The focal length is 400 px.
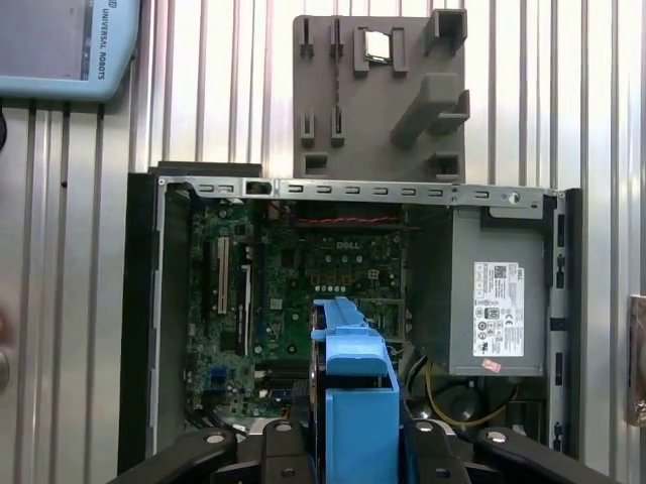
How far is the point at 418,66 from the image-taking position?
0.49 metres

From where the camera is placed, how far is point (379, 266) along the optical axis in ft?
1.53

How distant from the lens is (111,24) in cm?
44.4

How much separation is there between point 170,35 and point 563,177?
0.52 metres

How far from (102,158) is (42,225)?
106mm

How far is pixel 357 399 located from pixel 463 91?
0.44 m

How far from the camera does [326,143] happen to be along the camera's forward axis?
18.93 inches

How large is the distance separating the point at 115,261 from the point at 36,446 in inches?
9.24

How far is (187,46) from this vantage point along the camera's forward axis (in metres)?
0.49

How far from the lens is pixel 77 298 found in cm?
47.3

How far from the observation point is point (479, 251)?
33.0 centimetres

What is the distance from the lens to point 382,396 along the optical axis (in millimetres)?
116

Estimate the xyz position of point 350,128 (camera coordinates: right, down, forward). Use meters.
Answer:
(0.036, -0.142, 0.482)

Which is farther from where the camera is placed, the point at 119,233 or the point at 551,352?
the point at 119,233

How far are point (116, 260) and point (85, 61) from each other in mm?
230

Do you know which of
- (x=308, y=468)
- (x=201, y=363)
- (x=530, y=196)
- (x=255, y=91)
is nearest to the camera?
(x=308, y=468)

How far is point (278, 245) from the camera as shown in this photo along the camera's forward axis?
46.4 cm

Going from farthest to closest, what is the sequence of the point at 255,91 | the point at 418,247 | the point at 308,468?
1. the point at 255,91
2. the point at 418,247
3. the point at 308,468

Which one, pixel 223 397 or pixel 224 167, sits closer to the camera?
pixel 224 167

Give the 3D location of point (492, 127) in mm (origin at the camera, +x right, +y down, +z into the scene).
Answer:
(214, -149, 497)

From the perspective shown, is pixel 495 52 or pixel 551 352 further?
pixel 495 52

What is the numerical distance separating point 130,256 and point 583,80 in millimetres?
563

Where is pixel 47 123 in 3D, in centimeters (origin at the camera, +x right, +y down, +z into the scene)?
(-32.9, -14.9, 47.7)
